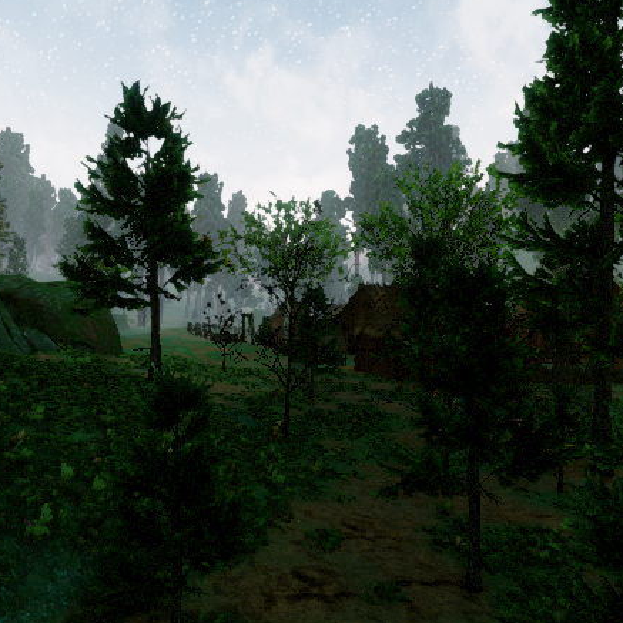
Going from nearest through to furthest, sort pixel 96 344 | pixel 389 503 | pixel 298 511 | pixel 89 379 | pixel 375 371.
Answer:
pixel 298 511, pixel 389 503, pixel 89 379, pixel 96 344, pixel 375 371

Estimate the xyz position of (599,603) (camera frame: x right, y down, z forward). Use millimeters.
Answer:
(2470, 2507, 3832)

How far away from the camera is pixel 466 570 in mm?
9275

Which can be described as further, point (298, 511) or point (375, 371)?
point (375, 371)

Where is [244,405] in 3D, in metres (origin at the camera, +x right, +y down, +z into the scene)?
(-3.19, 4.54, 21.99)

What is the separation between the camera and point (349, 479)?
1443cm

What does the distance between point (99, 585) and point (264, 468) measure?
7.66 m

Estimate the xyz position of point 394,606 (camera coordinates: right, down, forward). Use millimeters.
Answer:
(1383, 4910, 7530)

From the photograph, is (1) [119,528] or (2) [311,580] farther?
(2) [311,580]

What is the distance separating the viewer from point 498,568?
949cm

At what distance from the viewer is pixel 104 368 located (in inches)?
751

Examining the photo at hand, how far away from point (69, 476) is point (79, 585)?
8.72 feet

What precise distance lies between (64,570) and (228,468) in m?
5.50

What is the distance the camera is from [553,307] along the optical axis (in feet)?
92.4

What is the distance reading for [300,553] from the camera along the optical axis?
9.17 metres

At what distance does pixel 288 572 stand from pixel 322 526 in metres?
2.53

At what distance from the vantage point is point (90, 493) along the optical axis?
8.66 metres

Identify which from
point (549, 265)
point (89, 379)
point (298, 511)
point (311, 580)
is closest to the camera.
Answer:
point (311, 580)

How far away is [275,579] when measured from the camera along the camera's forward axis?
26.5ft

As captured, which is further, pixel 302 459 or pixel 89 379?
pixel 89 379

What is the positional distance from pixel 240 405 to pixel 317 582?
14582 mm

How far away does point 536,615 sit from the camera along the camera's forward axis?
7.74 meters

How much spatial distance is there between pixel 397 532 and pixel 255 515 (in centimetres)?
341
